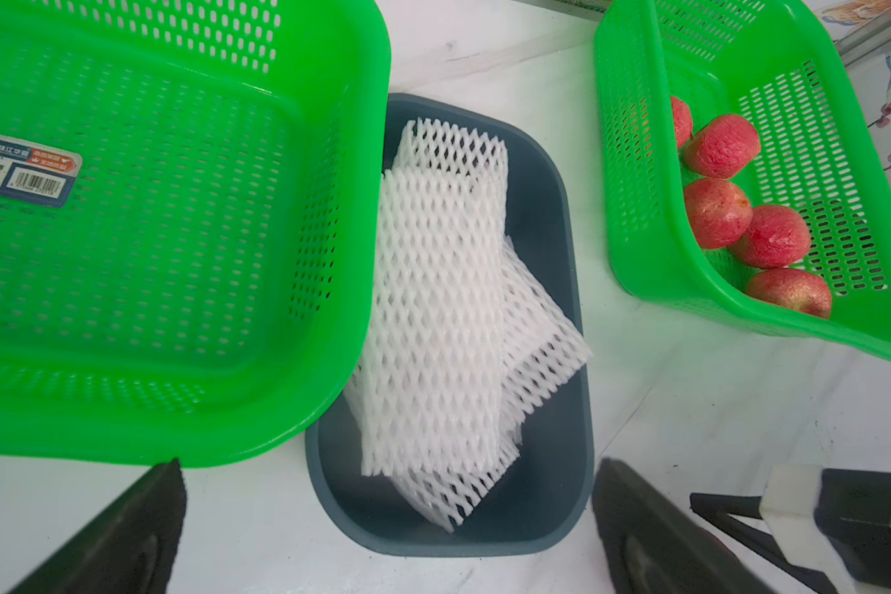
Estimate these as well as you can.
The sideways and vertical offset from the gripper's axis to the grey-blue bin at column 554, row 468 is 10 centimeters right and 14 centimeters down.
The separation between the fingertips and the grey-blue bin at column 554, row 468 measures 20 centimeters.
